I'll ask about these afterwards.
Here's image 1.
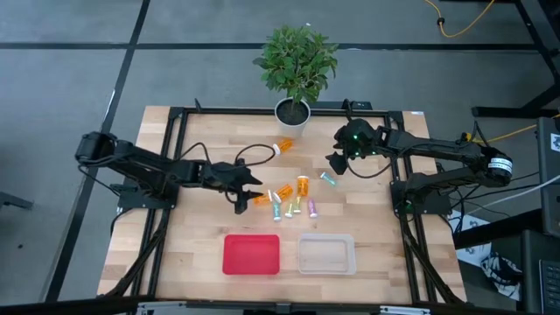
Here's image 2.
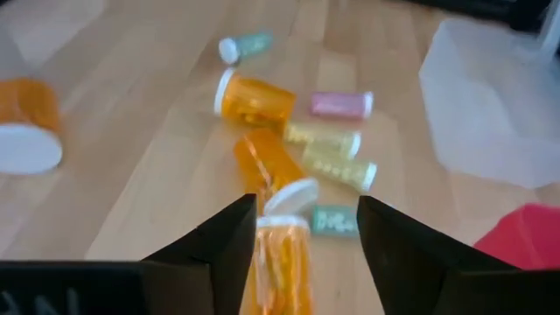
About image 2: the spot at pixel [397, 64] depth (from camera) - 38.5 cm.
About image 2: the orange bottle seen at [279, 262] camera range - 16.9 cm.
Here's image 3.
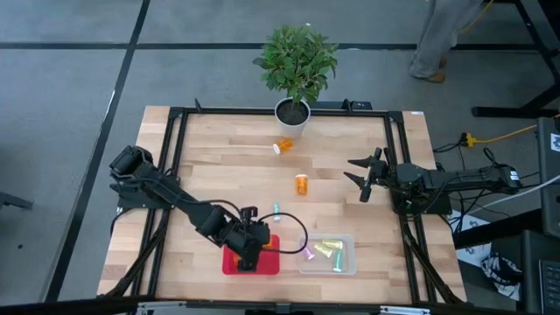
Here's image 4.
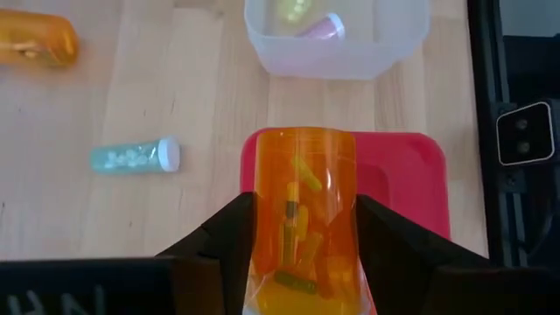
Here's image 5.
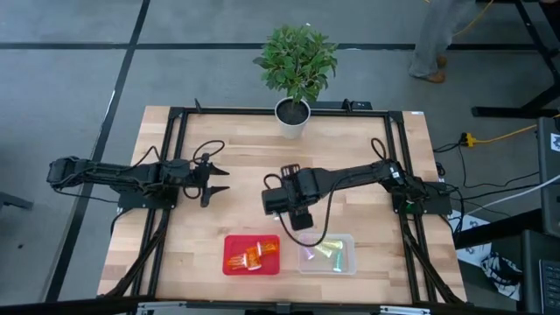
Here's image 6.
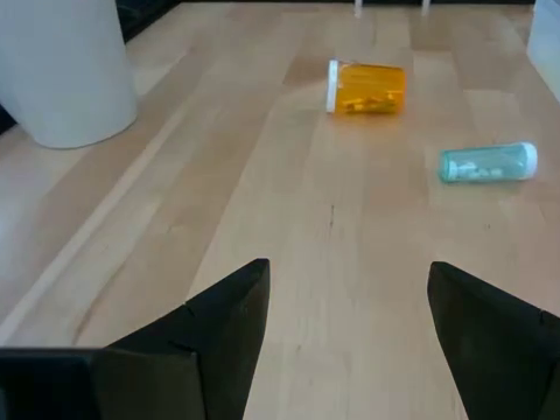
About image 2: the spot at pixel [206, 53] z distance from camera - 33.8 cm.
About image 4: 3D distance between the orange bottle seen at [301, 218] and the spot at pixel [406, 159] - 14.3 cm.
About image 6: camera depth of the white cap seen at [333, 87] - 33.8 cm.
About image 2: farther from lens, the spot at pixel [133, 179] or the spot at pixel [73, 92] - The spot at pixel [73, 92].
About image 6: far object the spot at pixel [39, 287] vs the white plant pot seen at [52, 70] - The white plant pot seen at [52, 70].
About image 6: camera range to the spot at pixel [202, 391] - 6.4 cm.
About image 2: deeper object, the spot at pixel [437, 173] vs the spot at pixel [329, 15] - The spot at pixel [329, 15].
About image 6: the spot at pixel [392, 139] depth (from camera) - 31.6 cm.
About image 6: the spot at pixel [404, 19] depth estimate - 54.6 cm.
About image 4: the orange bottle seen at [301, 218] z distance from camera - 9.3 cm.
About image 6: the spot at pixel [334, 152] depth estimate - 30.9 cm.
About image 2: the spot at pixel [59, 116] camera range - 24.8 cm.
